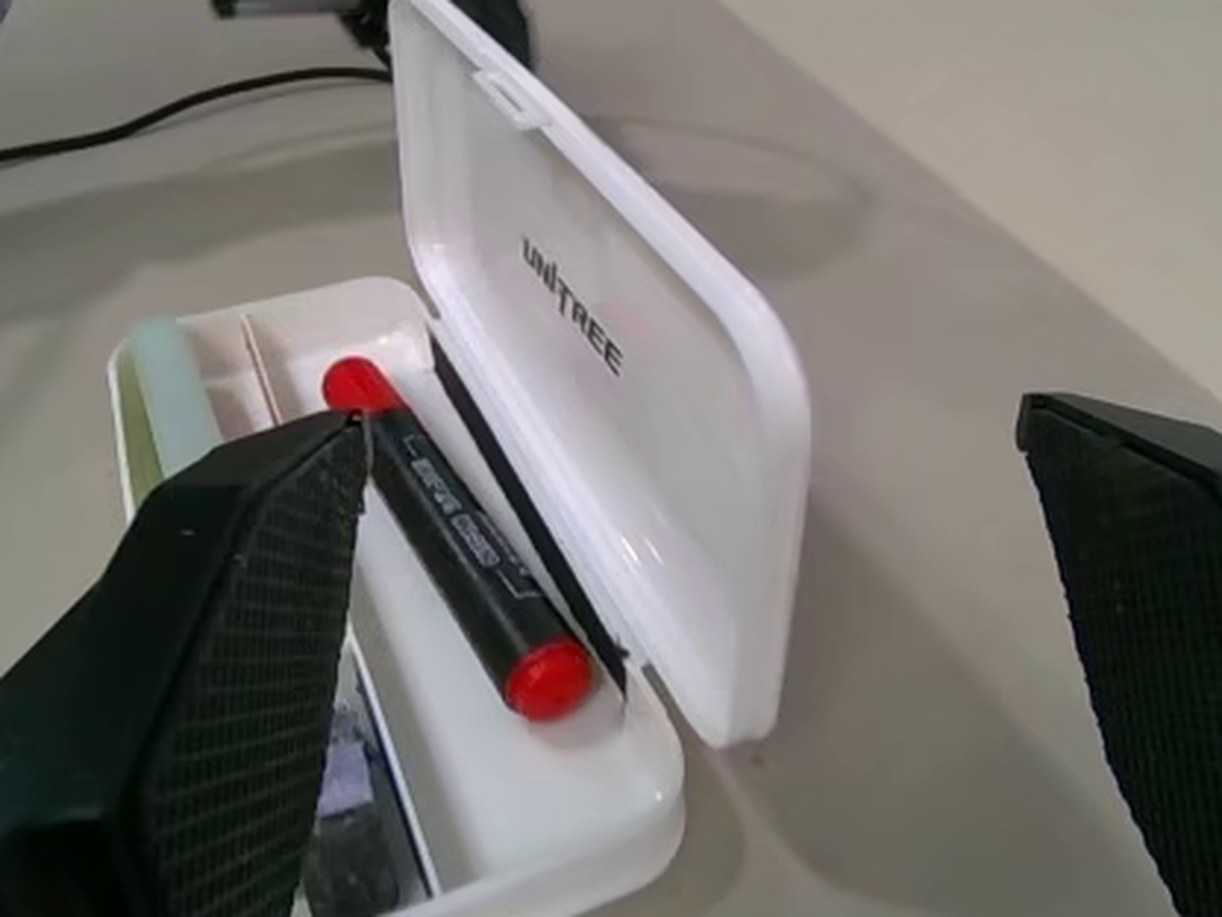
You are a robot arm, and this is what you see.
The hinged lid has a depth from the camera of 21.5 cm.
The red marker is roughly 1.6 cm across.
From where the picture was taken, the red marker is about 22.0 cm away.
